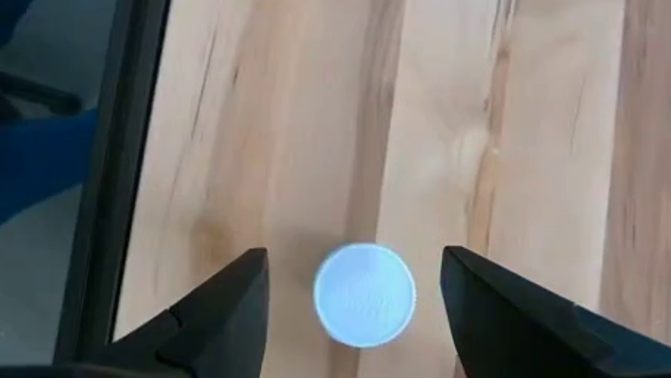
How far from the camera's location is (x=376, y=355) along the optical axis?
182 millimetres

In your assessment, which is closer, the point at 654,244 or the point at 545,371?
the point at 545,371

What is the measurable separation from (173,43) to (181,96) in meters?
0.022

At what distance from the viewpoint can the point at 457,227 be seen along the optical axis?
18.6 cm

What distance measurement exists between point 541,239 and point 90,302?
0.176 metres

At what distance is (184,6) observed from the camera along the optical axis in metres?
0.190

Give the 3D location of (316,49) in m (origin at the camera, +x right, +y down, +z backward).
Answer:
(-0.008, -0.056, -0.190)

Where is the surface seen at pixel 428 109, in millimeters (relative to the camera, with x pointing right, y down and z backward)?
(36, -31, -189)

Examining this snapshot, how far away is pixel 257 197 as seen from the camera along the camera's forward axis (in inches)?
7.30

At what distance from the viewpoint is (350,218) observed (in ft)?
0.609

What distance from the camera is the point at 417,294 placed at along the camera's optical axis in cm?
18.4

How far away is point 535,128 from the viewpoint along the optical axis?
189 millimetres

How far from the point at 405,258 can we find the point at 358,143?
48mm

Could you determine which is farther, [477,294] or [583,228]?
[583,228]

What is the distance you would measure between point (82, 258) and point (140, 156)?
0.149 feet

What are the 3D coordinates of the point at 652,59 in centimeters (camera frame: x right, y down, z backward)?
(12.6, -5.2, -19.2)

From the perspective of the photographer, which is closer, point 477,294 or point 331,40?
point 477,294

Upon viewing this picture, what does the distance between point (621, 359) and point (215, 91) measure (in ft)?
0.538

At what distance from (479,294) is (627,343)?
2.6 cm

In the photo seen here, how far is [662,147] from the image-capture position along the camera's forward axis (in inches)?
7.46

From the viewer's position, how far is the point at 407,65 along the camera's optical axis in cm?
19.0
